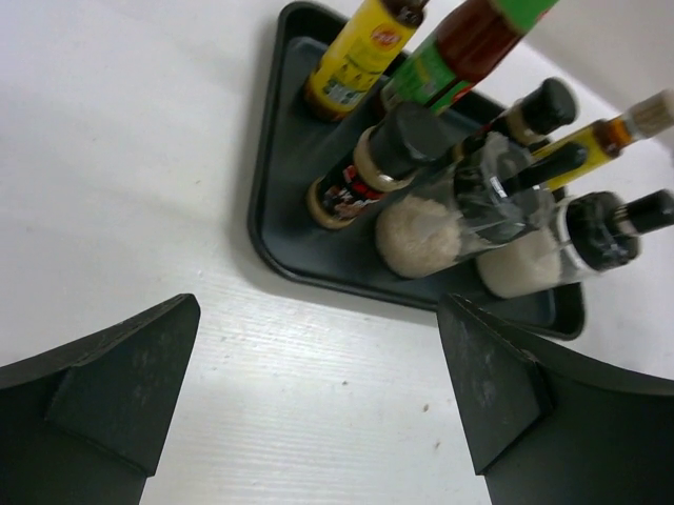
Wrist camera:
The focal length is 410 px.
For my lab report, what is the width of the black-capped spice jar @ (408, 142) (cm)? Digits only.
3.5

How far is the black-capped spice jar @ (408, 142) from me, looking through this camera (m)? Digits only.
0.214

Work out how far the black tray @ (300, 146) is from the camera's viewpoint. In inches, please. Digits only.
12.3

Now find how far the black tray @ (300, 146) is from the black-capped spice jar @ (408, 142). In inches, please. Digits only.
4.7

